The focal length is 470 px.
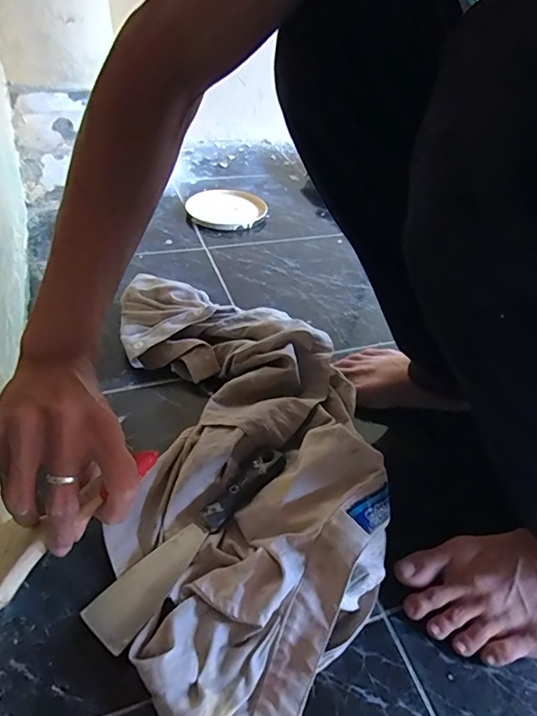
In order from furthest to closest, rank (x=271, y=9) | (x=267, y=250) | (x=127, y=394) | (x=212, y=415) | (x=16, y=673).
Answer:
1. (x=267, y=250)
2. (x=127, y=394)
3. (x=212, y=415)
4. (x=16, y=673)
5. (x=271, y=9)

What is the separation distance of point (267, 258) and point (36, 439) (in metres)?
0.55

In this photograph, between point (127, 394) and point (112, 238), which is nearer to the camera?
point (112, 238)

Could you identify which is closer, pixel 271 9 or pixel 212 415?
pixel 271 9

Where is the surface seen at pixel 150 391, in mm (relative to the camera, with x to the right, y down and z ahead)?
(-134, 38, 533)

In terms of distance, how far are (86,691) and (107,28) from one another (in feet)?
3.36

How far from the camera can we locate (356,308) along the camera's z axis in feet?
2.23

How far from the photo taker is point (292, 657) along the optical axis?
1.068 feet

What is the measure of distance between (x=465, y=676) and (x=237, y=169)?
3.278 feet

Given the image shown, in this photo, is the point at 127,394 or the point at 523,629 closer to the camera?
the point at 523,629

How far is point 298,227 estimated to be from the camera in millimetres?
870

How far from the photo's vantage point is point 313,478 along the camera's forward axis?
0.40m

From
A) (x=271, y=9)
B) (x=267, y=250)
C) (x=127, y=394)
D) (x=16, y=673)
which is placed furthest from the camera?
(x=267, y=250)

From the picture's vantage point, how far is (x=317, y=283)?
2.395 feet

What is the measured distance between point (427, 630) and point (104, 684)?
241 mm

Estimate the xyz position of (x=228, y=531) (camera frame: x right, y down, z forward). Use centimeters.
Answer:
(-3.4, 14.8, 40.0)

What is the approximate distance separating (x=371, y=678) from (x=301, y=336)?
0.31m

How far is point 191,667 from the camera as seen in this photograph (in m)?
0.32

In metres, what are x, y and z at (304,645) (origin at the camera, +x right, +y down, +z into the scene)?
(0.025, 0.201, 0.327)

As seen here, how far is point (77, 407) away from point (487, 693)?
0.35 metres

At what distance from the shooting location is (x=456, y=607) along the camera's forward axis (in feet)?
1.20

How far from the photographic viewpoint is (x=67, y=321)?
336mm

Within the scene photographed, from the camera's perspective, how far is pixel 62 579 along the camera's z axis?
1.238ft
